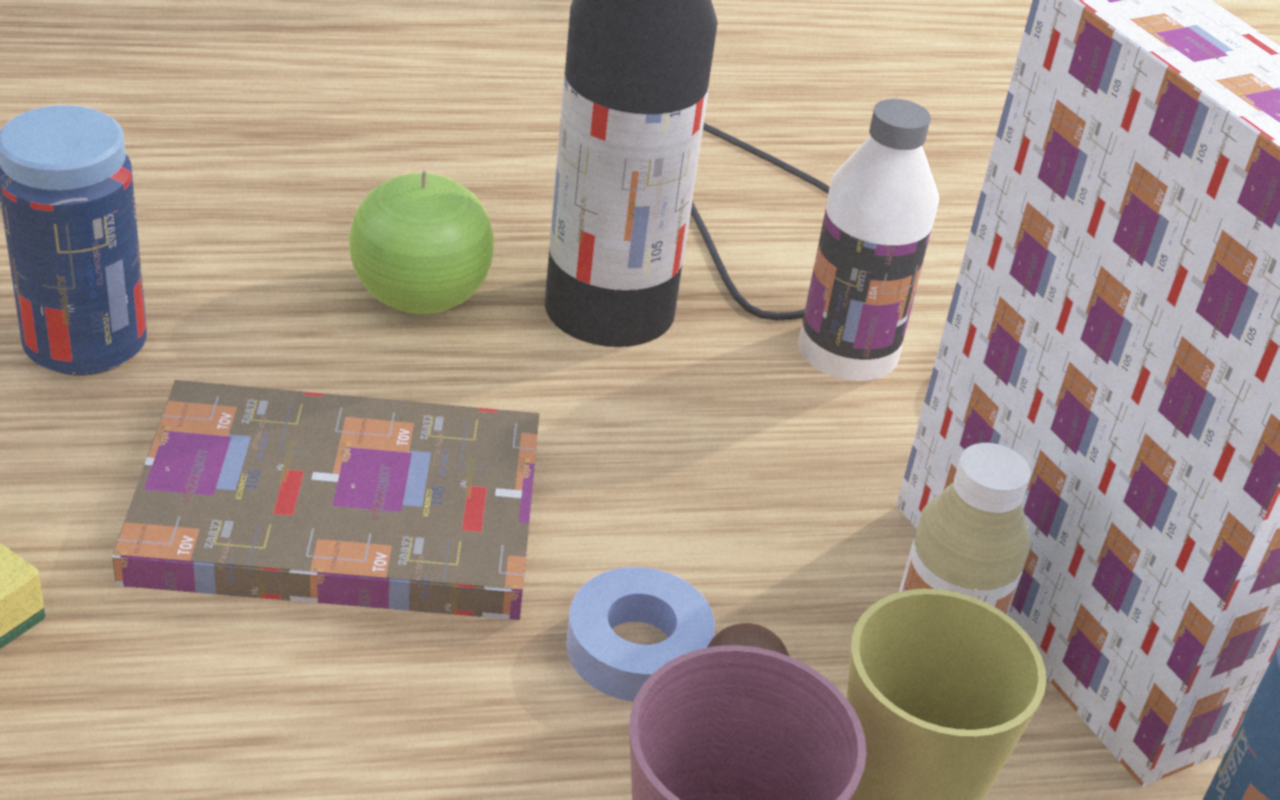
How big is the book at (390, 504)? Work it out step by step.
Physical size ≈ 18.6 cm
Opposite edges: (138, 482), (529, 517)
Apparent size = sqrt((529 - 138)^2 + (517 - 482)^2) = 393 px
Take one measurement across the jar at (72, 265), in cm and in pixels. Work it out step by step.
Physical size ≈ 13.9 cm
Opposite edges: (58, 105), (83, 375)
Apparent size = sqrt((83 - 58)^2 + (375 - 105)^2) = 271 px
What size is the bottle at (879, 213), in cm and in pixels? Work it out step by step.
Physical size ≈ 16.1 cm
Opposite edges: (845, 379), (903, 99)
Apparent size = sqrt((903 - 845)^2 + (379 - 99)^2) = 286 px
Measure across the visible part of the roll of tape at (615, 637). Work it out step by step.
Physical size ≈ 6.8 cm
Opposite edges: (574, 668), (688, 584)
Apparent size = sqrt((688 - 574)^2 + (668 - 584)^2) = 142 px
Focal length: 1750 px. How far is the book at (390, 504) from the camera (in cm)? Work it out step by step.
Depth = focal length * physical size / apparent size = 1750 * 18.6 / 393 = 82.8 cm
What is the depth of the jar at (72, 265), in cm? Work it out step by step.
Depth = focal length * physical size / apparent size = 1750 * 13.9 / 271 = 89.8 cm
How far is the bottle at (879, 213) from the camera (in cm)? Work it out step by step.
Depth = focal length * physical size / apparent size = 1750 * 16.1 / 286 = 98.5 cm
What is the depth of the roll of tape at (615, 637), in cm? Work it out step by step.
Depth = focal length * physical size / apparent size = 1750 * 6.8 / 142 = 83.8 cm
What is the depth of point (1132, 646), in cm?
75.9
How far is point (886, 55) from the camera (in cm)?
128.8
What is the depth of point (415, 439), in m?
0.875
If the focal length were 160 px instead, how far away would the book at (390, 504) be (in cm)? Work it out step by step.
Depth = focal length * physical size / apparent size = 160 * 18.6 / 393 = 7.6 cm
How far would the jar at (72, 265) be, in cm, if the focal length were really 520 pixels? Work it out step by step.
Depth = focal length * physical size / apparent size = 520 * 13.9 / 271 = 26.7 cm
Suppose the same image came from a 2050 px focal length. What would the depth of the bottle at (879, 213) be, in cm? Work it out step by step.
Depth = focal length * physical size / apparent size = 2050 * 16.1 / 286 = 115.4 cm
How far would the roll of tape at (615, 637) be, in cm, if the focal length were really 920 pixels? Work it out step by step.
Depth = focal length * physical size / apparent size = 920 * 6.8 / 142 = 44.1 cm
